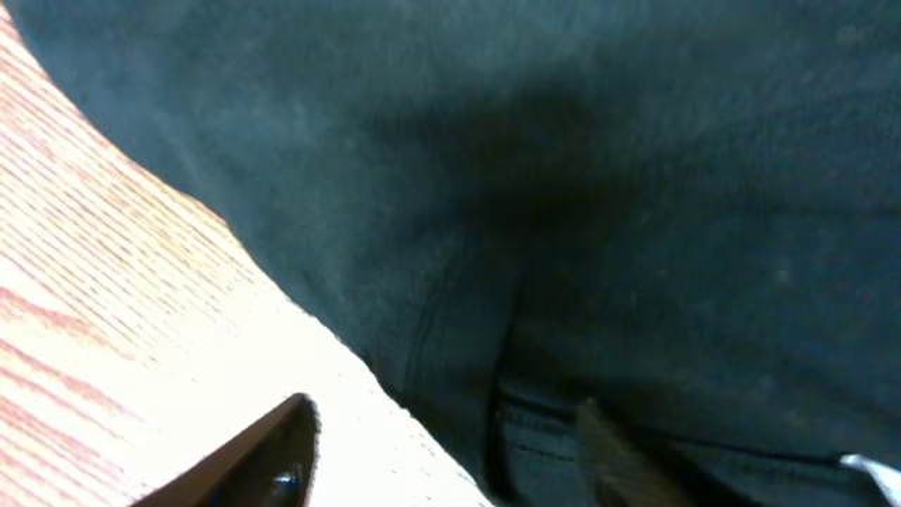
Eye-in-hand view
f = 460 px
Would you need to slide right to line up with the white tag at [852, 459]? yes
